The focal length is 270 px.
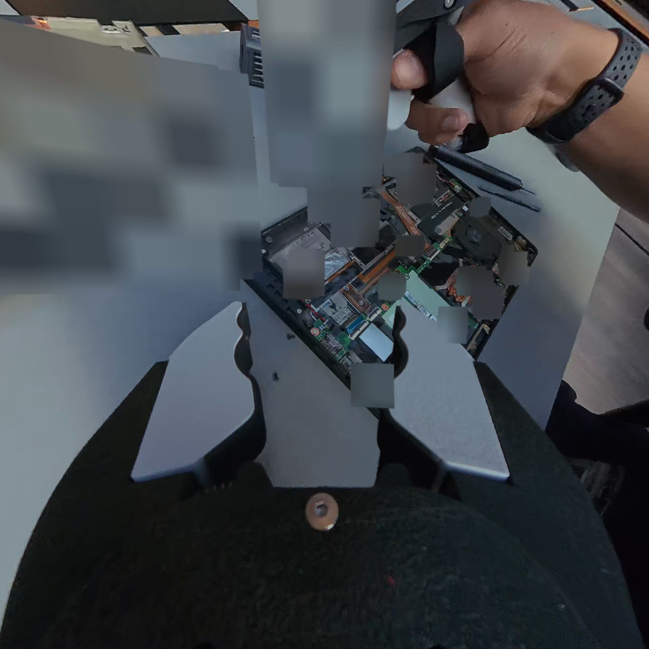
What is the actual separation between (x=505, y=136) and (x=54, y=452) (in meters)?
0.719

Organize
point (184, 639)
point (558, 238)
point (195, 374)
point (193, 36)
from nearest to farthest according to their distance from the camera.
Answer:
point (184, 639) → point (195, 374) → point (193, 36) → point (558, 238)

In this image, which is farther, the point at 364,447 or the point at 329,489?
the point at 364,447

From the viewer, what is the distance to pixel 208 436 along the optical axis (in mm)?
66

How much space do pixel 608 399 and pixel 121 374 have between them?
214.4 cm

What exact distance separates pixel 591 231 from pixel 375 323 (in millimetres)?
485

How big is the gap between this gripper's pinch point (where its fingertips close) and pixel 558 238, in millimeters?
458

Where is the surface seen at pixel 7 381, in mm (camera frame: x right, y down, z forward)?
(-176, 31, 151)

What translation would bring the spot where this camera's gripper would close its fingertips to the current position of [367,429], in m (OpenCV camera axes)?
(0.033, 0.089, 0.061)

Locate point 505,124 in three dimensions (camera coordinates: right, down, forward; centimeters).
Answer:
(15.2, -16.8, 22.9)

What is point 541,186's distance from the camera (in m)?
0.462

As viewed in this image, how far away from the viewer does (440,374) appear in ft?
0.273

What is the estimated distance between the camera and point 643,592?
0.648ft

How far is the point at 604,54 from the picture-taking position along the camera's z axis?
0.192m

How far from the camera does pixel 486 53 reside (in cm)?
18.2

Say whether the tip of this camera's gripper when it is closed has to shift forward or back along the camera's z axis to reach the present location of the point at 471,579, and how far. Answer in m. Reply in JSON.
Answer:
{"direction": "back", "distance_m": 0.102}

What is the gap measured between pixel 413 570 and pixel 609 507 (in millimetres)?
342

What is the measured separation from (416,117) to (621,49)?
137 mm

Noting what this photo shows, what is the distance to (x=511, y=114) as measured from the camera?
0.220 metres

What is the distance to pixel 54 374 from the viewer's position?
15.9cm

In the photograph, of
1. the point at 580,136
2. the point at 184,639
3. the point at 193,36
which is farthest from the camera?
the point at 193,36

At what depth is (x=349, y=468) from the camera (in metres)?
0.190

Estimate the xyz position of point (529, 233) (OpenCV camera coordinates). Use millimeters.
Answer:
(294, -130, 390)

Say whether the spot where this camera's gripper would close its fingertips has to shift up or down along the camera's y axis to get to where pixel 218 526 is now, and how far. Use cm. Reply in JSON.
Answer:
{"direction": "down", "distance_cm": 4.5}

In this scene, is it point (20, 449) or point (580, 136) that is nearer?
point (20, 449)

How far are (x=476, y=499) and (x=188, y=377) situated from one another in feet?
0.258

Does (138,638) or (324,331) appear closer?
(138,638)
